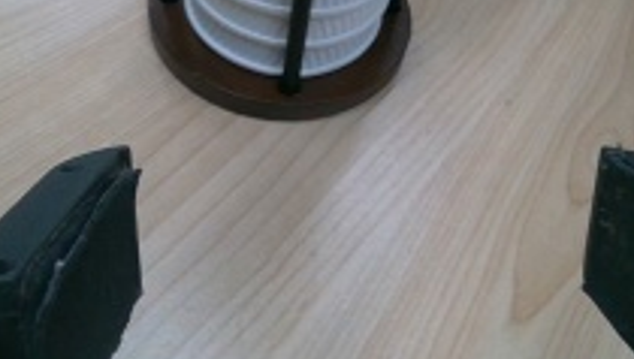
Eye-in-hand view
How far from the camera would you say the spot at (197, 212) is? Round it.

8 inches

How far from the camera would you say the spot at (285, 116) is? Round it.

9 inches

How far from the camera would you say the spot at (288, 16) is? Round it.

8 inches

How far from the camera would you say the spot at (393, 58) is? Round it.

10 inches

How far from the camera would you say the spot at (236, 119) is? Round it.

9 inches

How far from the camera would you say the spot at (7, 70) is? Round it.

9 inches

